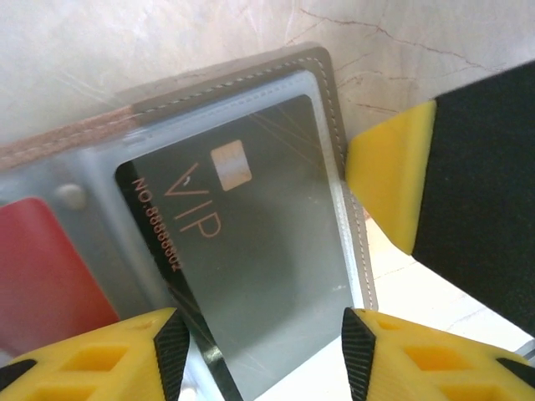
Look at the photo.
(1) If this shot were displayed mirrored, like a selfie preview, is the black credit card at <252, 251> on the right or left of the red credit card at <42, 267>?
Solution: Left.
(2) After the wrist spins the camera 180 degrees about its viewing axis, where does the red credit card at <42, 267> appear, left or right?
Solution: Right.
